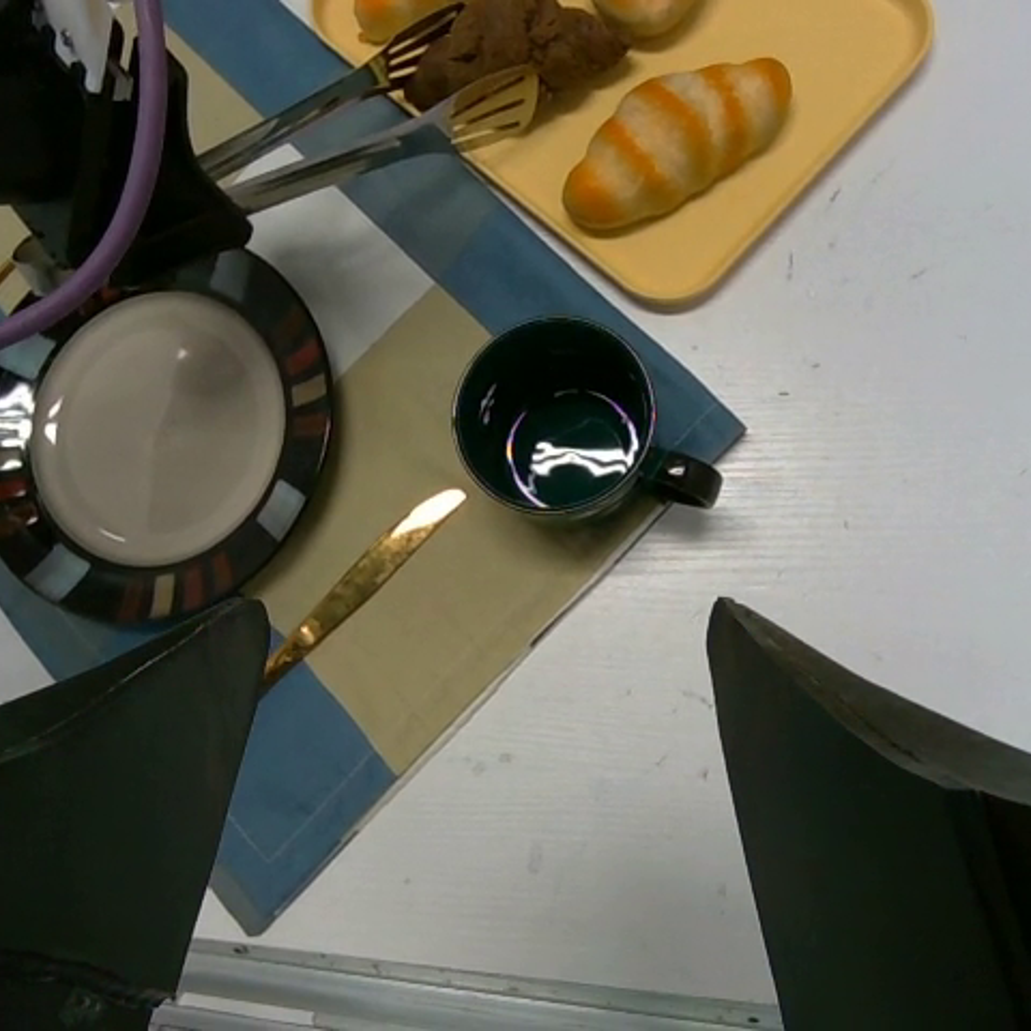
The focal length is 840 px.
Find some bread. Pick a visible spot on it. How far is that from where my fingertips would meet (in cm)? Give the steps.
Where the fingertips would meet: pixel (484, 622), depth: about 14.9 cm
Bread: pixel (684, 127), depth: about 42.1 cm
Forward = object depth - fingertip depth = 42.1 - 14.9 = 27.2 cm
Right of the fingertips: about 8.9 cm
Down from the fingertips: about -21.8 cm
Distance = sqrt(forward^2 + right^2 + down^2) = sqrt(27.2^2 + 8.9^2 + (-21.8)^2) = 36.0 cm
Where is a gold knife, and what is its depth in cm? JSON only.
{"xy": [379, 563], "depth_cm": 45.5}
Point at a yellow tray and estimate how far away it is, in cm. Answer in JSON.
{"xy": [851, 52], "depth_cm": 44.6}
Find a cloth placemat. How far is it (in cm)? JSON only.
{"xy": [364, 709], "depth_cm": 44.6}
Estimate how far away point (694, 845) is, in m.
0.41
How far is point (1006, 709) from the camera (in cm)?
39.7
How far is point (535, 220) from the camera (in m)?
0.47
